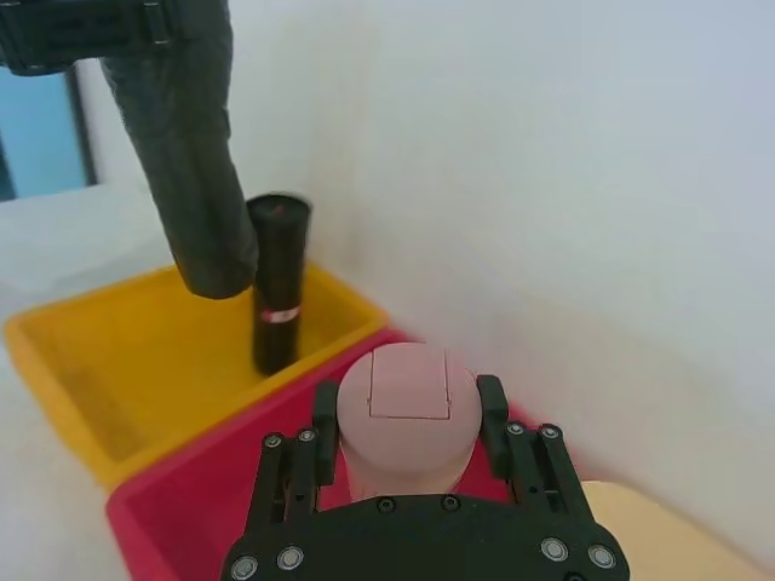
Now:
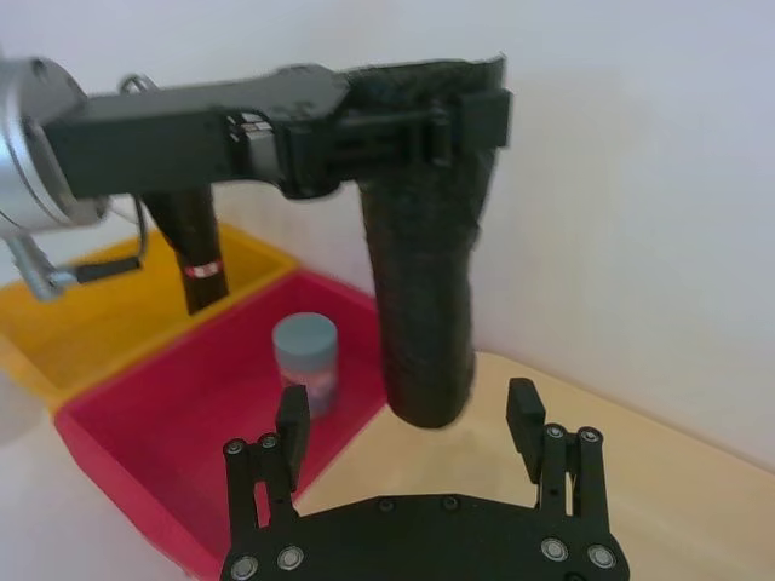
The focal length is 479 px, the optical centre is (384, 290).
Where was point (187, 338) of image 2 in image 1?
[263, 407]
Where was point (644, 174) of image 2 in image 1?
out of view
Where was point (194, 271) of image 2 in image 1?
[271, 316]
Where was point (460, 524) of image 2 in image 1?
on the gripper
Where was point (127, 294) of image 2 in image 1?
[183, 320]
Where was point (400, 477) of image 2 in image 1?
out of view
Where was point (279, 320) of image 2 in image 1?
hidden
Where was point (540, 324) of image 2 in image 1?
[696, 464]
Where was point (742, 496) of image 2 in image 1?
out of view
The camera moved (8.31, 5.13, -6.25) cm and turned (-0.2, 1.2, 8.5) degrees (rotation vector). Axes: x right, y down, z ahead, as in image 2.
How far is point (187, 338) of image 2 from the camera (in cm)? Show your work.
Match in image 1: (263, 407)
Lens distortion: small
Corrected for the turn = (263, 407) rotated by (0.2, -1.2, -8.5) degrees = (271, 423)
Shift in y = 423 - 338 = 85 px
Pixels from centre = 423 - 290 = 133 px
Depth = (focal length × move down - pixels from centre × move ahead) / shift = (479 × 5.13 - 133 × (-6.25)) / 85 = (2457.27 - (-831.25)) / 85 = 3288.52 / 85 = 38.7 cm
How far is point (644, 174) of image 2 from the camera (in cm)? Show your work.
Match in image 1: out of view, so can't triangulate
Depth ≈ 27.1 cm
